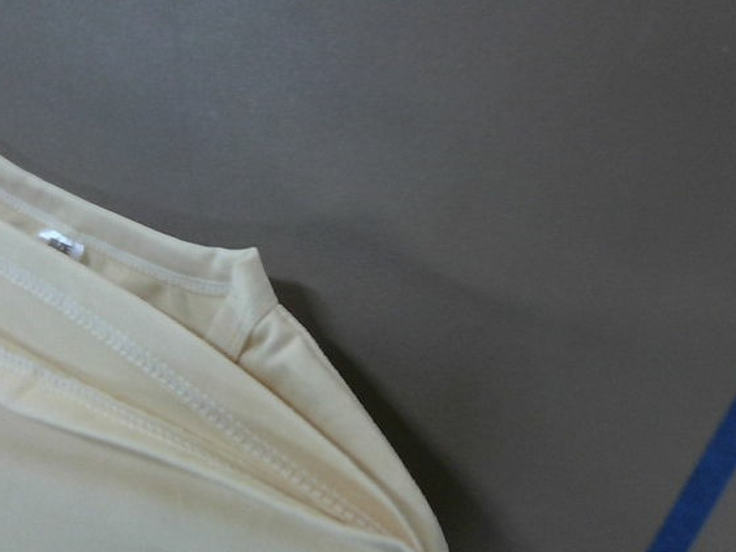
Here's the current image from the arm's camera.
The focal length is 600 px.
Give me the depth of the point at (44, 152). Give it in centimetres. 24.0 centimetres from the camera.
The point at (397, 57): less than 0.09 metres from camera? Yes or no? No
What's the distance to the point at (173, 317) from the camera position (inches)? The camera is 8.1 inches from the point at (173, 317).
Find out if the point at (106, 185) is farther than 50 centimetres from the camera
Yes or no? No
